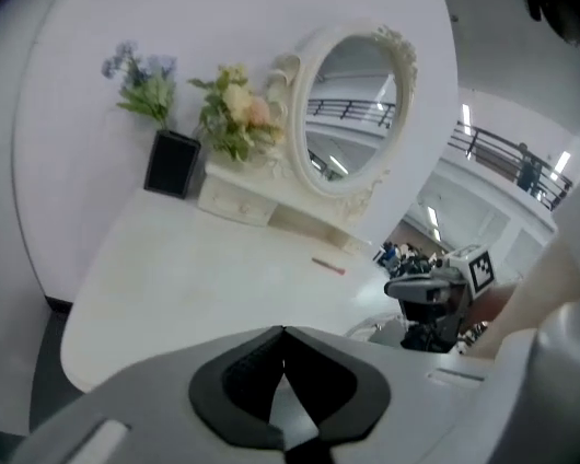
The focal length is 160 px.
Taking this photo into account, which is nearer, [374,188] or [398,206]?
[374,188]

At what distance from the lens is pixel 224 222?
34.2cm

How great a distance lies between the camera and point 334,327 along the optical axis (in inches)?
9.38

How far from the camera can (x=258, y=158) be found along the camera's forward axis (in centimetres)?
43.2

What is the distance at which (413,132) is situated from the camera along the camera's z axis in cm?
67.2

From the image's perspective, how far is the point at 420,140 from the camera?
74.5cm

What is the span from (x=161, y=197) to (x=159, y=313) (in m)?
0.26

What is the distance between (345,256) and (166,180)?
0.63 metres

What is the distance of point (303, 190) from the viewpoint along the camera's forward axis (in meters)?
0.57

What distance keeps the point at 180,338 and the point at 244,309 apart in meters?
0.09

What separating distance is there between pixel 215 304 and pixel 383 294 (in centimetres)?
56.2

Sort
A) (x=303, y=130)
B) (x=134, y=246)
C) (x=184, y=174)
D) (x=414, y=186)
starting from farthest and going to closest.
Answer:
(x=414, y=186)
(x=303, y=130)
(x=184, y=174)
(x=134, y=246)

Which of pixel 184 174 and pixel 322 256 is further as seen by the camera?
pixel 322 256

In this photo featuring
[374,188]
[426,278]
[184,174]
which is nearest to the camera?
[426,278]

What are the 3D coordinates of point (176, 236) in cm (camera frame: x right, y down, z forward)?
(-17.5, 0.5, 22.5)

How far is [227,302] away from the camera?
0.18 meters

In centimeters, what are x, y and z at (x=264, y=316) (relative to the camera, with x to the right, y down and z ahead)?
(-3.2, 10.8, 19.3)

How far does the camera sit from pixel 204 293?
173 millimetres

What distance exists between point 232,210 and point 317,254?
0.900 ft

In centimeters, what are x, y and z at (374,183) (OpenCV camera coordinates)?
(39.6, -23.2, 72.3)

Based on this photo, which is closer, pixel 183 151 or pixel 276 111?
pixel 183 151

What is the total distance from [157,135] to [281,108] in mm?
300

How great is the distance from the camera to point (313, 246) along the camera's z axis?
1.727 ft
